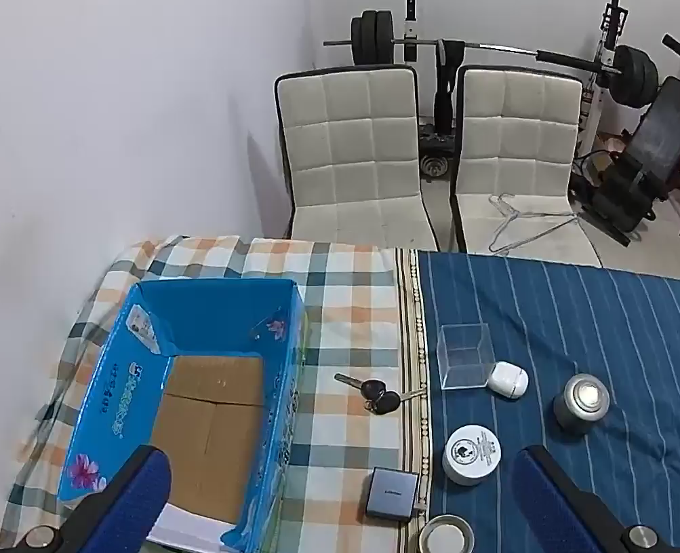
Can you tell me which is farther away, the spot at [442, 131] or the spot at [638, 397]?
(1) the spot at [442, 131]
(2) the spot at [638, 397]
1

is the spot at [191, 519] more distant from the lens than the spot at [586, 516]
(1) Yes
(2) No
1

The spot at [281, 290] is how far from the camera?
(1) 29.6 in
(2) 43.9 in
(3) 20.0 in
3

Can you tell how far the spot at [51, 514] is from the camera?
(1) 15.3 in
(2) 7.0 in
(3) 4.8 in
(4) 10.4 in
1

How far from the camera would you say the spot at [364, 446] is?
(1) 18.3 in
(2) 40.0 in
1

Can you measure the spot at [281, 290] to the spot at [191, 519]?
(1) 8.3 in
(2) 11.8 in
2

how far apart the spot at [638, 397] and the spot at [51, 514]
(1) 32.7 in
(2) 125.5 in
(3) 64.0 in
1

